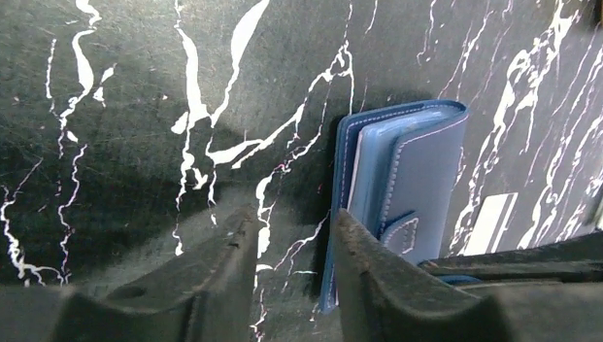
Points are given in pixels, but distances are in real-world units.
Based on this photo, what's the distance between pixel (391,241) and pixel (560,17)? 19 centimeters
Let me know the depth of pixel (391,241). 21 centimeters
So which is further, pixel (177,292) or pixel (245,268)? Pixel (245,268)
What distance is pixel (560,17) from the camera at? 27 centimeters
